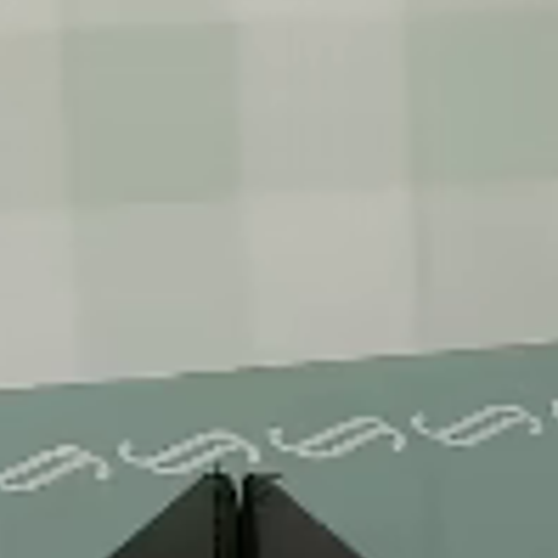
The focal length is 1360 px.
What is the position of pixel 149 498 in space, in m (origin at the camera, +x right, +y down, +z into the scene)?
(-0.030, 0.051, 0.311)

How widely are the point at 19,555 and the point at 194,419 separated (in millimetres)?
50

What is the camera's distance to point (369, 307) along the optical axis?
0.32 meters

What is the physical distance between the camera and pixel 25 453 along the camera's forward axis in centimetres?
30.5

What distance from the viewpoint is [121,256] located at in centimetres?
30.6

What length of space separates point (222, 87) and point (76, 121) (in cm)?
3.4

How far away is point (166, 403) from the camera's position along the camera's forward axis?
1.019 feet

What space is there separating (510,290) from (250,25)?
3.46 inches

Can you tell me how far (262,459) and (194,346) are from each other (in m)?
0.03

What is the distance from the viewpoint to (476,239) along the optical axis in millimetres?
323

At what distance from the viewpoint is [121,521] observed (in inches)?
12.21

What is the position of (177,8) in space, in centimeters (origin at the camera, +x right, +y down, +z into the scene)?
(-2.3, -6.1, 30.5)

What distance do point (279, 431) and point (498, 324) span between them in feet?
0.19

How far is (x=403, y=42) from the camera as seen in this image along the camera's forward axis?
316 mm

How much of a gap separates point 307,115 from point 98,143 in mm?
48

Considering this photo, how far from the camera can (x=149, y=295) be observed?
1.011ft

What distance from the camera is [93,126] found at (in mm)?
303

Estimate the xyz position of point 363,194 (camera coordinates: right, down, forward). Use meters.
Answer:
(0.020, -0.020, 0.317)
